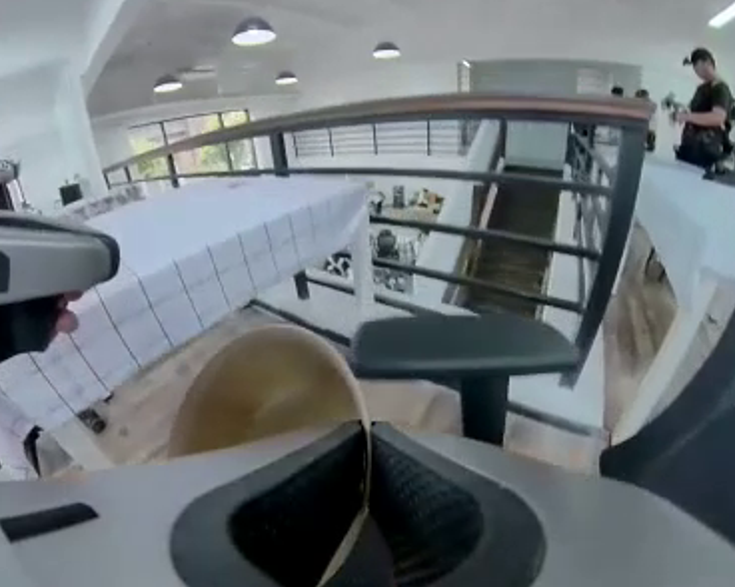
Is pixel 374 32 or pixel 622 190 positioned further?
pixel 374 32

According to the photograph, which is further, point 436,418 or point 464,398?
point 436,418

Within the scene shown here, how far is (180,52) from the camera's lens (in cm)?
410.7

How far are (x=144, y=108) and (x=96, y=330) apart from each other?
20.200ft

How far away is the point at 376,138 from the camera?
20.436 ft

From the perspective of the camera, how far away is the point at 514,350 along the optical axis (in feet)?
0.950

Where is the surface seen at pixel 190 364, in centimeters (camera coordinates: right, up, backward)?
(-87.8, -35.9, -136.7)

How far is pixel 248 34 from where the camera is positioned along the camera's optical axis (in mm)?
2504

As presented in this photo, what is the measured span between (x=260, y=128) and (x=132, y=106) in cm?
532.5

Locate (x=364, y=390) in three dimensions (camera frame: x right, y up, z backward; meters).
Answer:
(-0.013, -0.391, -1.186)

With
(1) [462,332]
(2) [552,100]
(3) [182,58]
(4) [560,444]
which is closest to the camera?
(1) [462,332]

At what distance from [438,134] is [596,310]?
19.387 feet

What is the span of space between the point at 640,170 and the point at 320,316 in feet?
4.606

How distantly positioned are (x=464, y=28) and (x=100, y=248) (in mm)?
6317

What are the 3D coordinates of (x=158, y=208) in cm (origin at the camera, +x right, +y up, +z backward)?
(-72.8, 28.8, -90.6)

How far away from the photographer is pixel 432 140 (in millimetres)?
5707

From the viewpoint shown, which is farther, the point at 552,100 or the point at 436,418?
the point at 436,418

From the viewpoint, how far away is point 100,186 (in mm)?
2691

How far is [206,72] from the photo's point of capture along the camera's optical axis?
440.7 cm

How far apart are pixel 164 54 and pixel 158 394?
6.157 metres

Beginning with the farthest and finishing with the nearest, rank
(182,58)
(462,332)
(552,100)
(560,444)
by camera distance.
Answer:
(182,58)
(560,444)
(552,100)
(462,332)

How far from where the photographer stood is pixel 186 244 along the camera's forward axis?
54.5 cm

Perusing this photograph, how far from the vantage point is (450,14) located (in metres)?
3.965
